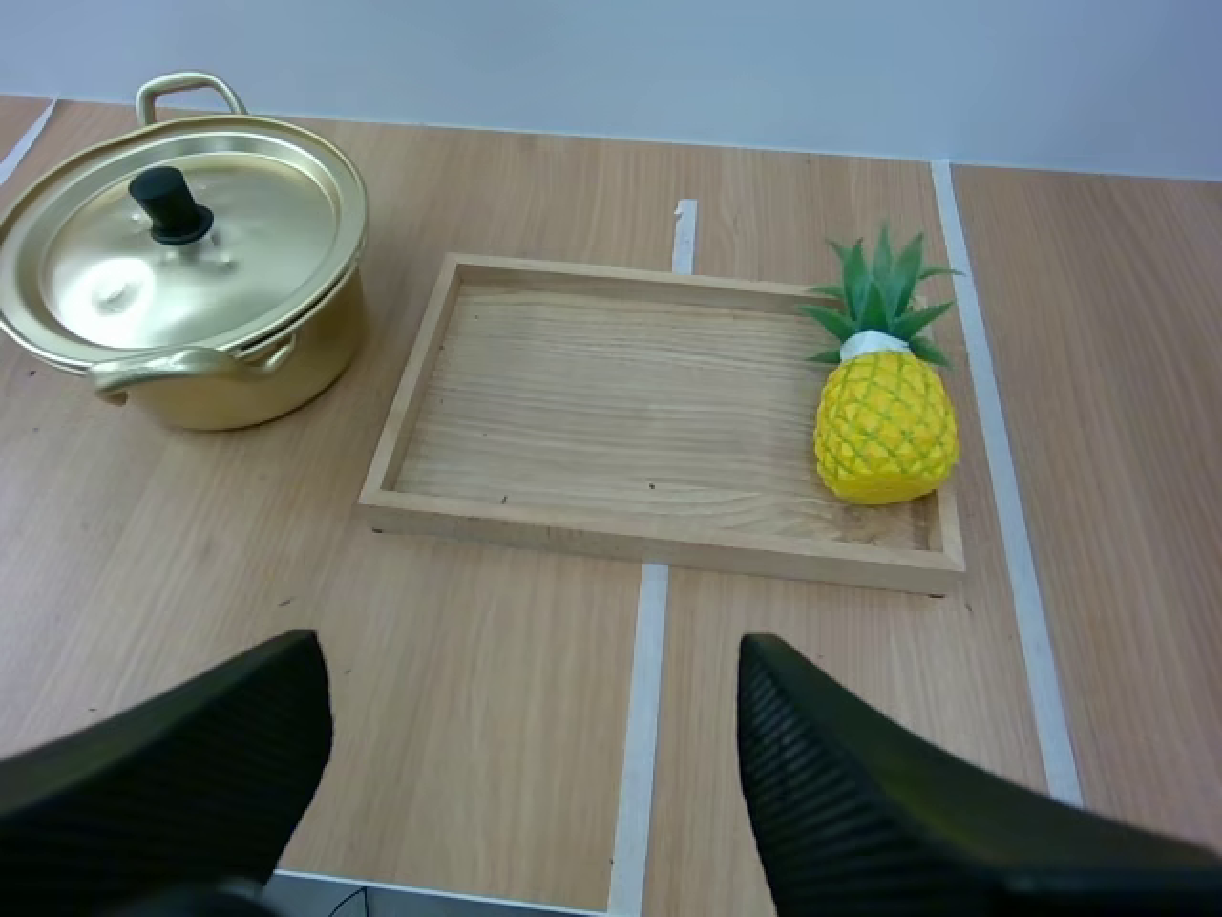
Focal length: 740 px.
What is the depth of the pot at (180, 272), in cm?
35.5
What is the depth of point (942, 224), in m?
0.454
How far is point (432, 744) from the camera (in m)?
0.292
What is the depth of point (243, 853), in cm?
9.0
